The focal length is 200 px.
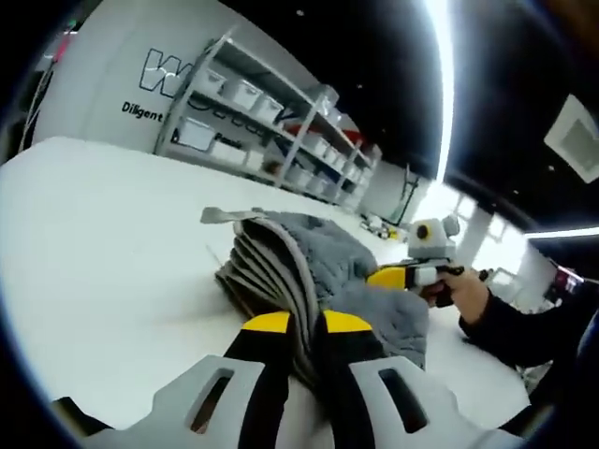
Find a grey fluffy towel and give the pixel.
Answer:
[309,262]

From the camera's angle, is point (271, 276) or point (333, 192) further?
point (333, 192)

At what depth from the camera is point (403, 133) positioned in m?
3.61

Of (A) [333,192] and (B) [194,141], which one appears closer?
(B) [194,141]

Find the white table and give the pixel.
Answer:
[93,243]

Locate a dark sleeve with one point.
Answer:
(523,327)

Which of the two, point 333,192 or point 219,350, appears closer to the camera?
point 219,350

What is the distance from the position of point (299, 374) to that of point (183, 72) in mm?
2530

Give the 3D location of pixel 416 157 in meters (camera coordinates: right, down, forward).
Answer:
(2.952, -1.711, 4.376)

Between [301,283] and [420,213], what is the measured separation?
5785 millimetres

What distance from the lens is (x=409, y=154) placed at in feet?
14.67

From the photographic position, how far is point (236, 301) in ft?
0.52

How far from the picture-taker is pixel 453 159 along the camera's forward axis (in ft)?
11.60

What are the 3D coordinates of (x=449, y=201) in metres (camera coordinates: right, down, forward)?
(4.130, -0.608, 4.446)

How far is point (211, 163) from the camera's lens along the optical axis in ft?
7.32

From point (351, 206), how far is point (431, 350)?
15.465 ft

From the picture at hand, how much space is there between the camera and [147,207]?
0.22 metres

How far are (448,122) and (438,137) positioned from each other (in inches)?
49.91

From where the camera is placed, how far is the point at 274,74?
1.65m

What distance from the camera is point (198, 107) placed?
1772mm
